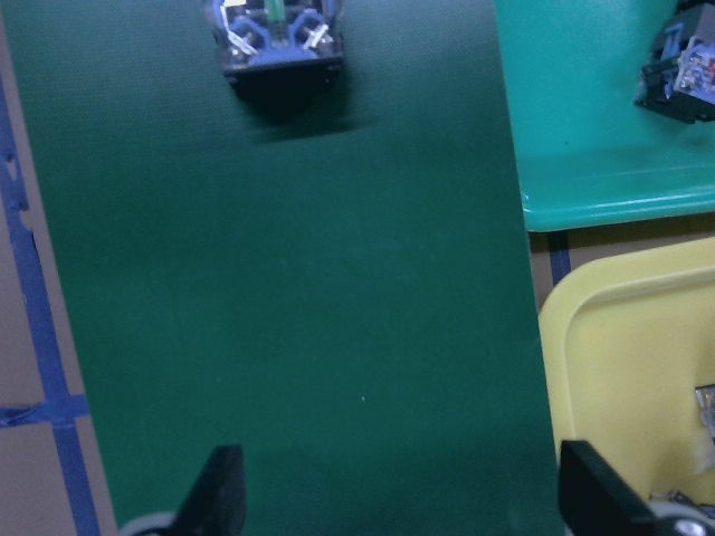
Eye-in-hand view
please estimate depth for the surface at x=552, y=514
0.184 meters
Tell me how far into the scene the surface at x=561, y=243 sits, measured from the camera.
0.250 meters
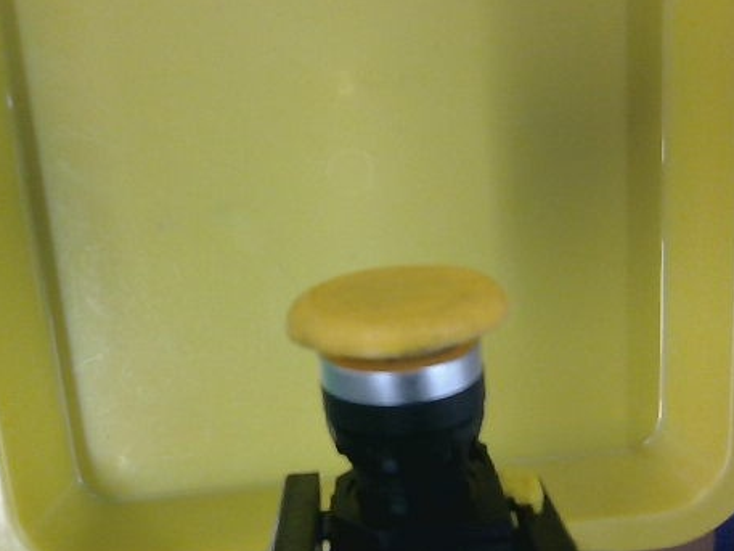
please estimate depth for the surface at x=392, y=5
0.242 meters
Tell me how far into the scene the surface at x=233, y=420 sits, measured from the camera.
0.273 meters
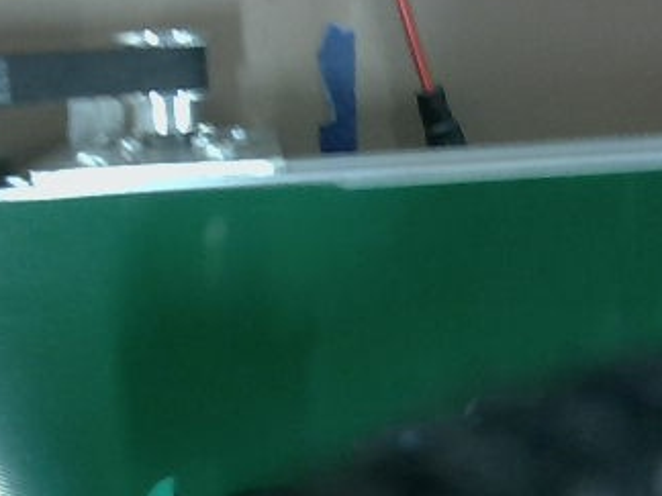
please estimate depth for the surface at x=428, y=27
0.245 meters
Tell me how far into the scene the surface at x=225, y=307 sits, measured from the camera.
0.184 meters
